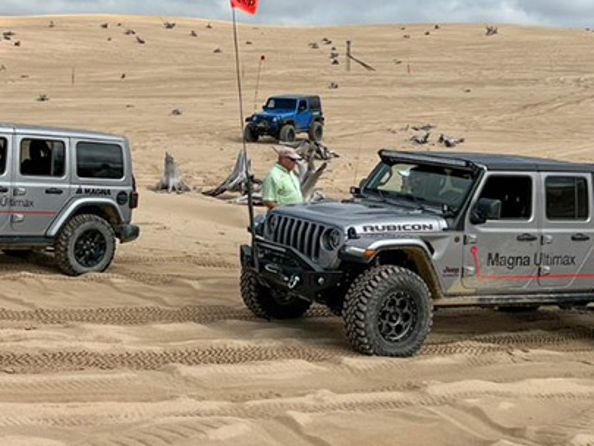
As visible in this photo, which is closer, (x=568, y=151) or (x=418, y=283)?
(x=418, y=283)

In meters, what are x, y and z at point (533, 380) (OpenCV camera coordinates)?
(1.81, 1.21, 8.79)

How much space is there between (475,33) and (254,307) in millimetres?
50788

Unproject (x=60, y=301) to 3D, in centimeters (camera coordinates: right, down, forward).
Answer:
(-229, 77, 1027)

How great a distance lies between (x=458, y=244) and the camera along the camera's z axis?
9.50 metres

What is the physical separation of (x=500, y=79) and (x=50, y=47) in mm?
20839

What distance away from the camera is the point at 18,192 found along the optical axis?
1134 centimetres

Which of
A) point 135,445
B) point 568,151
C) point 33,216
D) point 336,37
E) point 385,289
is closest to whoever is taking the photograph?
point 135,445

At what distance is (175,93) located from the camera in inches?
1379

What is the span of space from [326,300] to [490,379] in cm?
143

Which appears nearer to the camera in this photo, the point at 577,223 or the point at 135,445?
the point at 135,445

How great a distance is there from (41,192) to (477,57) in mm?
38006

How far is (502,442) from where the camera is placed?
7.18 metres

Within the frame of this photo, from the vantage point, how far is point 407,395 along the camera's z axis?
26.4 ft

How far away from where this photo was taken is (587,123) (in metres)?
30.9

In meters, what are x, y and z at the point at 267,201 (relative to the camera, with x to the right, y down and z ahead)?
(-0.31, -0.23, 11.20)

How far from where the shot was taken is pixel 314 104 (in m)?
27.2

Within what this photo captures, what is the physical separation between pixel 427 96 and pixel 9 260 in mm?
24973

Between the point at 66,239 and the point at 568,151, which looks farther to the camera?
the point at 568,151

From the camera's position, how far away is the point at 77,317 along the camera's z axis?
31.6 feet

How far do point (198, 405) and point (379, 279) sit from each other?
7.56ft

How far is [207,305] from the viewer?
10.6 metres

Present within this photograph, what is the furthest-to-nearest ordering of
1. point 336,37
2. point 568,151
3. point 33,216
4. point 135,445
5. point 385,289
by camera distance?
point 336,37
point 568,151
point 33,216
point 385,289
point 135,445
